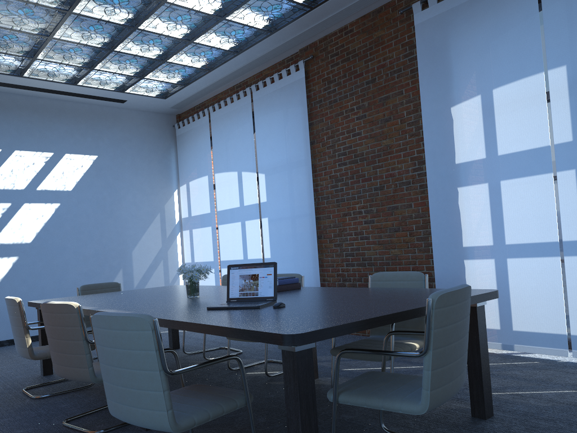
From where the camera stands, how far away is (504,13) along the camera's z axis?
15.7 ft

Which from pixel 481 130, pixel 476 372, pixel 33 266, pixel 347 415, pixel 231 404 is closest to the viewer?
pixel 231 404

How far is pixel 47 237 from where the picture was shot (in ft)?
27.0

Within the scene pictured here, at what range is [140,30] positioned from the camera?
6.17 m

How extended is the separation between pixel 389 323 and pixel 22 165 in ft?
24.7

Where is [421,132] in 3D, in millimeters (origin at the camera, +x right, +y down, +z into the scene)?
(1494, -1173, 5622)

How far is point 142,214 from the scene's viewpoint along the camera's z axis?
30.6 ft

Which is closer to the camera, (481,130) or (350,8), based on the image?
(481,130)

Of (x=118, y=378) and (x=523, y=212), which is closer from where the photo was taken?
(x=118, y=378)

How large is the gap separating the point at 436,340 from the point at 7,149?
785 cm

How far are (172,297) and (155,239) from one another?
512 cm

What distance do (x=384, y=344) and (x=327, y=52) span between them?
4809 millimetres

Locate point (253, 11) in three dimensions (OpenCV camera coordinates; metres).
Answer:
(-0.41, -2.67, 5.92)

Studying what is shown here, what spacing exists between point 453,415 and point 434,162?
2.95 meters

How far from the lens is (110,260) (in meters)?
8.88

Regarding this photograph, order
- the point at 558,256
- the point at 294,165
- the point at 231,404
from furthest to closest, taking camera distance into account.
the point at 294,165, the point at 558,256, the point at 231,404

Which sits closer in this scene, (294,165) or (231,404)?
(231,404)

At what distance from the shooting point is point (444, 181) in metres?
5.34

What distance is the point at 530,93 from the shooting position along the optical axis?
4.62 metres

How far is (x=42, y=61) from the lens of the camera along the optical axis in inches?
272

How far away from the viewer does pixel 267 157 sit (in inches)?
300

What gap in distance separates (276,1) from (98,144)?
465 cm

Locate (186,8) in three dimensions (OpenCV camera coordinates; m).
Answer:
(-1.17, -2.61, 5.71)
